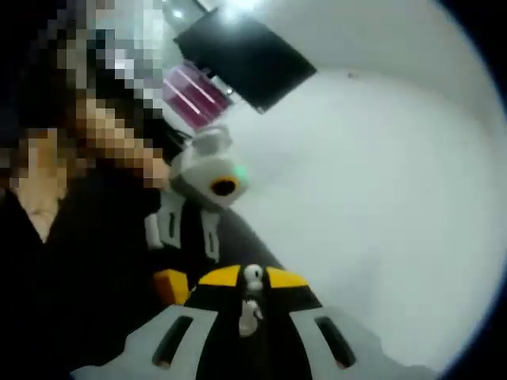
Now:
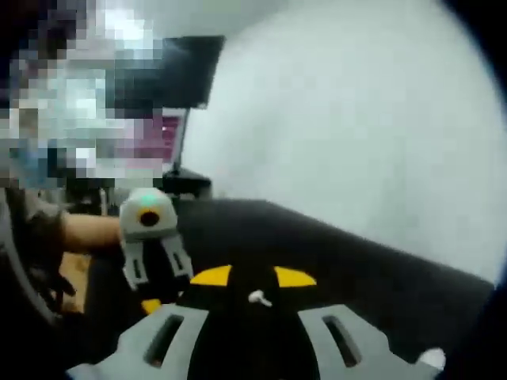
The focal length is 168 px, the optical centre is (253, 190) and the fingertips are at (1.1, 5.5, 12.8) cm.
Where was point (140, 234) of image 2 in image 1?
[197, 194]
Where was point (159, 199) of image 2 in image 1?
[247, 175]
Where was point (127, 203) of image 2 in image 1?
[215, 157]
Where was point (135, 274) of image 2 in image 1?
[168, 230]
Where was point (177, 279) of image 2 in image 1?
[207, 260]
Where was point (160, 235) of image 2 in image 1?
[206, 205]
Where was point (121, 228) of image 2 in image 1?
[177, 172]
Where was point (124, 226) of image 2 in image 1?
[187, 175]
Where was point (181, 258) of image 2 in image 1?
[213, 240]
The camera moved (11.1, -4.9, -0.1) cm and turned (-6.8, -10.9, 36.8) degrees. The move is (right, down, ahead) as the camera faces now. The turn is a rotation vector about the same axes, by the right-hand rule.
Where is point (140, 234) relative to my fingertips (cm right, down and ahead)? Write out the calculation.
Same point in image 1: (197, 194)
Lens distortion: too large to triangulate
Depth by eye ≈ 16.6 cm
Right of the camera ≈ -13.8 cm
Down from the camera ≈ 5.4 cm
From the fingertips = (right, down, depth) − fingertips = (-13.8, 5.4, 16.6) − (1.1, 5.5, 12.8) = (-14.9, -0.1, 3.8) cm
Between the fingers? no
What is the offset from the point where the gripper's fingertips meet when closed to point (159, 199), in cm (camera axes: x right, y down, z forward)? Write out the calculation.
Same point in image 1: (247, 175)
Lens distortion: too large to triangulate
Depth by eye ≈ 16.9 cm
Right of the camera ≈ -10.7 cm
Down from the camera ≈ 1.0 cm
From the fingertips = (right, down, depth) − fingertips = (-10.7, 1.0, 16.9) − (1.1, 5.5, 12.8) = (-11.8, -4.5, 4.1) cm
Between the fingers? no
